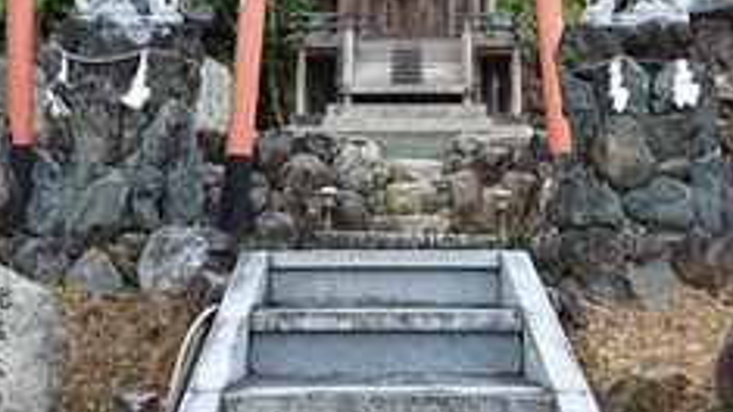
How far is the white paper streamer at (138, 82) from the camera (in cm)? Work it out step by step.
Edges: (149, 51), (124, 106)
True size ≈ 36.7 cm
Size in pixels = √((149 - 124)² + (106 - 51)²) = 60 px
Focal length ≈ 1030 px
Depth = focal length · true size / size in pixels = 1030 · 36.7 / 60 = 630.0 cm
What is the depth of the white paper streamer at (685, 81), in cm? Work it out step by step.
Edges: (683, 59), (683, 109)
True size ≈ 29.9 cm
Size in pixels = 109 - 59 = 50 px
Depth = focal length · true size / size in pixels = 1030 · 29.9 / 50 = 615.9 cm
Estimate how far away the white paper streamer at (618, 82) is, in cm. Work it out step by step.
Edges: (617, 56), (619, 112)
True size ≈ 33.3 cm
Size in pixels = √((619 - 617)² + (112 - 56)²) = 56 px
Depth = focal length · true size / size in pixels = 1030 · 33.3 / 56 = 612.5 cm
